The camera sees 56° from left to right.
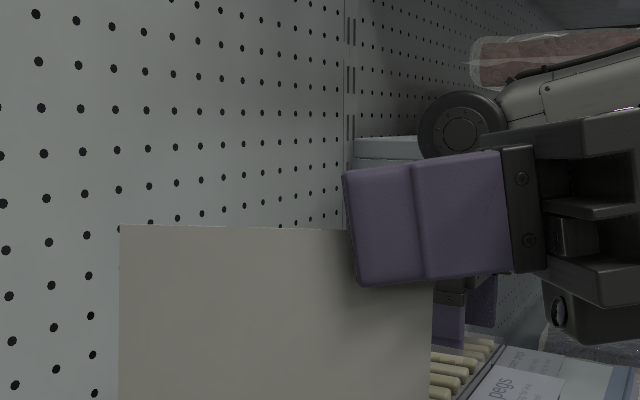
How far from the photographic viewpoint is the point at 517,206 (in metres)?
0.192

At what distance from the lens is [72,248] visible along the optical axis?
35.8 centimetres

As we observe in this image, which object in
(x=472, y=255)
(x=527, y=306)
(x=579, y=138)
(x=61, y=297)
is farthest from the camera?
(x=527, y=306)

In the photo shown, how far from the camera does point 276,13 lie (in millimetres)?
515

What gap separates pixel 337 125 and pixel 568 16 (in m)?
1.096

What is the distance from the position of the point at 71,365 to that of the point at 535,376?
320 millimetres

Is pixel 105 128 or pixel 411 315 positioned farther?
pixel 105 128

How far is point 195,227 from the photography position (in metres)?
0.205

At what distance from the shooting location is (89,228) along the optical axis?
36.7 centimetres

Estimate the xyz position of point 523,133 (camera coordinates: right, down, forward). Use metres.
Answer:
(0.068, -0.022, 0.201)

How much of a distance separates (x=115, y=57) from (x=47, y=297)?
0.495 ft

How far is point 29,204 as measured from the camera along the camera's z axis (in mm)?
332

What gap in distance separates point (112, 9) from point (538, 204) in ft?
0.957

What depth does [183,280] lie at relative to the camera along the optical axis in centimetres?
20.6

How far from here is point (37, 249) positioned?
338 mm

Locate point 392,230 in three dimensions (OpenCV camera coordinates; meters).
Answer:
(0.024, 0.010, 0.195)

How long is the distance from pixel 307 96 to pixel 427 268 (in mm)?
393

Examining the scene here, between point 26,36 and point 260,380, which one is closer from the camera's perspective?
point 260,380

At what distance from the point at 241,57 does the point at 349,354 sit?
12.85 inches

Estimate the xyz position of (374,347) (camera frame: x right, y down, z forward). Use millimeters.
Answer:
(19, 51, 209)

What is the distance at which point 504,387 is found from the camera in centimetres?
42.3

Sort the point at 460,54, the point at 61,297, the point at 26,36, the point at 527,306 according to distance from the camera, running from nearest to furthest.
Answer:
the point at 26,36 → the point at 61,297 → the point at 460,54 → the point at 527,306

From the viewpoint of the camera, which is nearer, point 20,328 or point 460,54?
point 20,328
